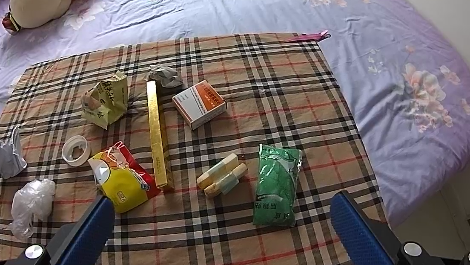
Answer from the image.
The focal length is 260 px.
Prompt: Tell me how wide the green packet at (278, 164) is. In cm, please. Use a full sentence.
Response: From the image, the width of the green packet at (278, 164) is estimated at 4.0 cm.

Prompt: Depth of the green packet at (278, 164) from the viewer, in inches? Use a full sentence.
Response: The green packet at (278, 164) is at a depth of 10.7 in.

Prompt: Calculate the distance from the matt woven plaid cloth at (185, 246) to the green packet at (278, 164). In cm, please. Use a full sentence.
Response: Going straight from the matt woven plaid cloth at (185, 246) to the green packet at (278, 164) covers 12.7 cm.

